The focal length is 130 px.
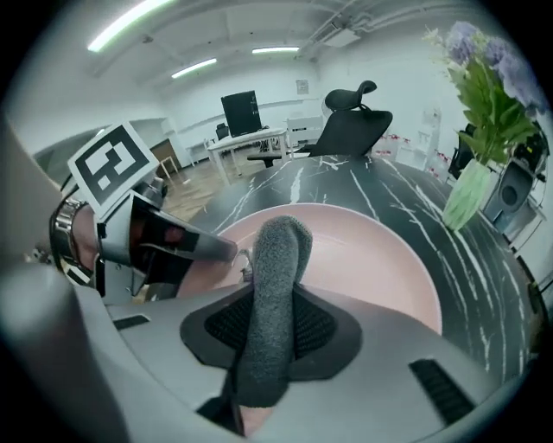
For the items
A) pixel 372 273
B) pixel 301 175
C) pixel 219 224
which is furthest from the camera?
pixel 301 175

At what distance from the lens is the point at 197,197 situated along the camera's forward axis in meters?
2.236

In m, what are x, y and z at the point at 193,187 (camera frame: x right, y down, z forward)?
(-1.944, -0.747, 2.692)

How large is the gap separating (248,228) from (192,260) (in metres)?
0.083

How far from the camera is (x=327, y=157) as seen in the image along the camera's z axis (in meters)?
0.427

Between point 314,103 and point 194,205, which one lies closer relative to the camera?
point 194,205

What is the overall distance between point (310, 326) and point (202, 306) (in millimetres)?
69

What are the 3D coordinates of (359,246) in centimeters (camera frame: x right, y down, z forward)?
(10.1, 3.3, 14.4)

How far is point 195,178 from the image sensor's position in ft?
10.346

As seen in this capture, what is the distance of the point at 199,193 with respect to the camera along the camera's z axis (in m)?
2.358

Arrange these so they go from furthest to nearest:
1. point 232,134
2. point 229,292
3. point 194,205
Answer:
point 194,205 → point 232,134 → point 229,292

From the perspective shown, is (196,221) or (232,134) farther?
(232,134)

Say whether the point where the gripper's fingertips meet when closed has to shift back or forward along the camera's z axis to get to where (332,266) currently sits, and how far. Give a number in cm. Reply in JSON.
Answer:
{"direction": "forward", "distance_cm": 3.4}

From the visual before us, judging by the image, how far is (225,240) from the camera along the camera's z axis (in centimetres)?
14.3

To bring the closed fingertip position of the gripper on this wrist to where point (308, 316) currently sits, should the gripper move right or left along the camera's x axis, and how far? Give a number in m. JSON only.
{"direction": "right", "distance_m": 0.028}

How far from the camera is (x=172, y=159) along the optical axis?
13.391 feet

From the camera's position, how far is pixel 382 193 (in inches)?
9.06

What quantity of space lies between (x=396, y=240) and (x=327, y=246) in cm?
8.3

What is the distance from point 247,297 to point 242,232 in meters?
0.103

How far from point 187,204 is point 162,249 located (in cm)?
258.5

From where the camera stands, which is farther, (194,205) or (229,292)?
(194,205)

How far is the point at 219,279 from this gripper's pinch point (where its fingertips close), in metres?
0.076

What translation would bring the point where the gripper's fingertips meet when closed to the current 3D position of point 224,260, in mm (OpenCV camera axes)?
(-57, -3, 40)

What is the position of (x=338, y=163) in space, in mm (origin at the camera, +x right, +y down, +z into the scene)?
(194, -179, 374)

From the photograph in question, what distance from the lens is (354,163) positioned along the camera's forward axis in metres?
0.362

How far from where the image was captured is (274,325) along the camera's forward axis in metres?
0.077

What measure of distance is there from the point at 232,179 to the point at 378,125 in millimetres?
2521
